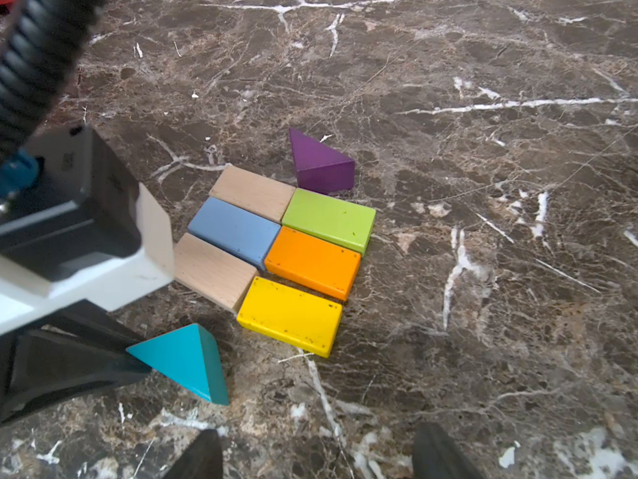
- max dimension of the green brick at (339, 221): 6.0 cm
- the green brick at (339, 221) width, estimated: 3.0 cm
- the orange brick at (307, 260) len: 5.8 cm
